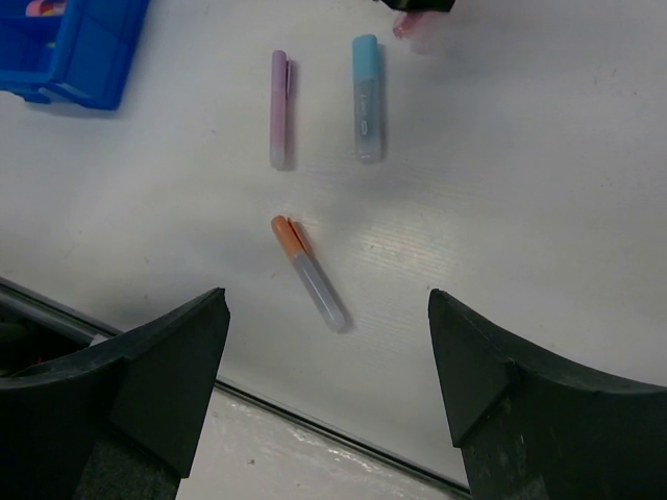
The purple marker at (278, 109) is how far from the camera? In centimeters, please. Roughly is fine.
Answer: About 39 cm.
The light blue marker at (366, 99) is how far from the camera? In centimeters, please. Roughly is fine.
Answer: About 36 cm.
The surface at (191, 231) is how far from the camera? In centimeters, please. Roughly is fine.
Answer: About 43 cm.
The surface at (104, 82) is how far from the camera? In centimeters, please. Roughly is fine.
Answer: About 48 cm.
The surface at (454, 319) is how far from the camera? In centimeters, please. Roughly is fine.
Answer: About 11 cm.
